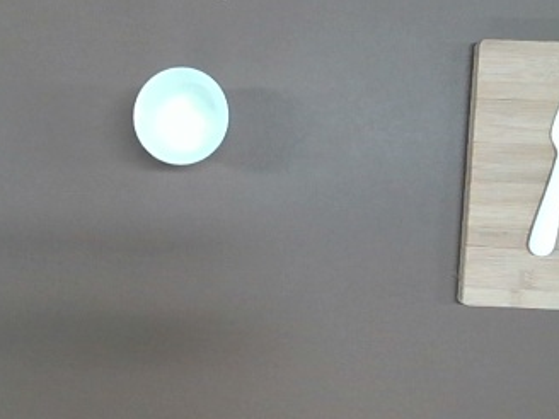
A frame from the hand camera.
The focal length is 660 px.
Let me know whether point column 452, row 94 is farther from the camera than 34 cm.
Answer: Yes.
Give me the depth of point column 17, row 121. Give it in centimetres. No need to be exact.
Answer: Point column 17, row 121 sits about 60 cm away.
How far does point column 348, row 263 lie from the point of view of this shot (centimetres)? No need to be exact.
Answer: Around 62 cm.
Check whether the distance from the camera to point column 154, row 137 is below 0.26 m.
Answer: No.
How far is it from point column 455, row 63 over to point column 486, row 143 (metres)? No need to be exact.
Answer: About 0.08 m.
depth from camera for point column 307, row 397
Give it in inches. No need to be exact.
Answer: Roughly 25 in.
